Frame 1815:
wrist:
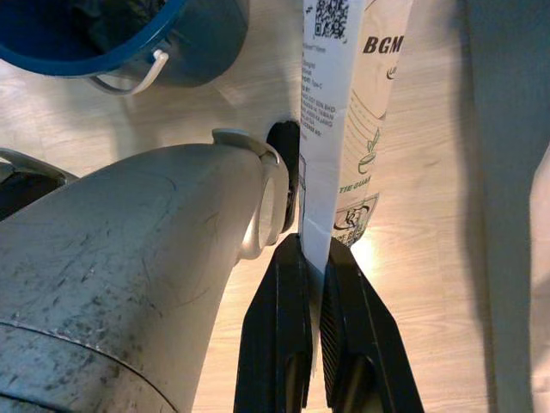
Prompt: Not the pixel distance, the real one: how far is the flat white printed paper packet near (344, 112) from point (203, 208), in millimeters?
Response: approximately 85 mm

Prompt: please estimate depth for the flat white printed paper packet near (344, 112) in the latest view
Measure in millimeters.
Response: approximately 70 mm

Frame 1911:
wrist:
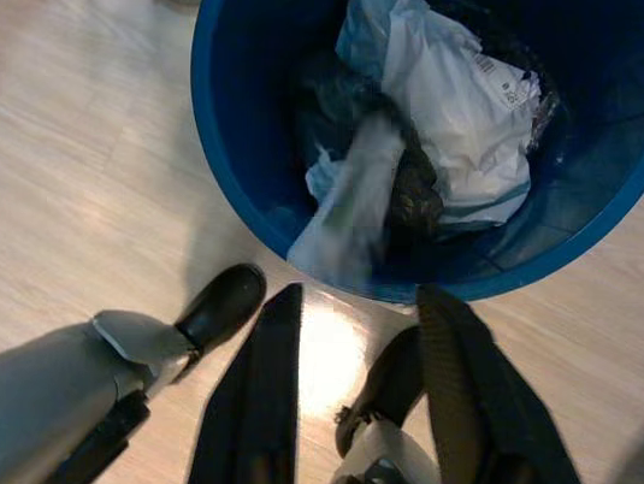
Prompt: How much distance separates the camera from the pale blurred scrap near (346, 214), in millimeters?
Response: approximately 323 mm

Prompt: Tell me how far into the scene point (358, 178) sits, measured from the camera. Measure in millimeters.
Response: approximately 346 mm

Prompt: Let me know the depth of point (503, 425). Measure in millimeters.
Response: approximately 71 mm

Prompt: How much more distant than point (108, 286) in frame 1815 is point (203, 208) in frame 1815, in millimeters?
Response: approximately 50 mm

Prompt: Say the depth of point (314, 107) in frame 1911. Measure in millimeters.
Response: approximately 416 mm

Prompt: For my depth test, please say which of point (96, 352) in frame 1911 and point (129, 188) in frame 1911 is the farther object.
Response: point (129, 188) in frame 1911

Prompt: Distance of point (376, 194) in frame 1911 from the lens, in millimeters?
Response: approximately 350 mm

